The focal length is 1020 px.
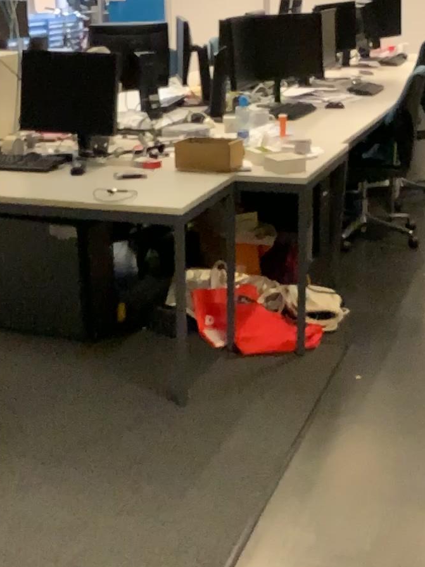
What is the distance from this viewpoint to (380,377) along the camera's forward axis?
3.86 m

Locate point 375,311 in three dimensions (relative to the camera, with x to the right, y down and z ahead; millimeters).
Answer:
(735, 125, 4580)

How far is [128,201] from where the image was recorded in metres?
3.67

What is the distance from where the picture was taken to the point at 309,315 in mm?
4174

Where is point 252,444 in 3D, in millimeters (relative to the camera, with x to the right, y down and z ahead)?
(131, 526, 3340)

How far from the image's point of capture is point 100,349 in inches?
164

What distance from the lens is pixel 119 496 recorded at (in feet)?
9.88

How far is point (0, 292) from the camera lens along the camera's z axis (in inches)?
172

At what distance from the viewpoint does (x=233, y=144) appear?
13.8ft

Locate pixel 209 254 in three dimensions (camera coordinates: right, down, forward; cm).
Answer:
(-1, -12, 413)

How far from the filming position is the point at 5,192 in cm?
373

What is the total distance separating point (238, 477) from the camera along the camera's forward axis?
10.2 ft
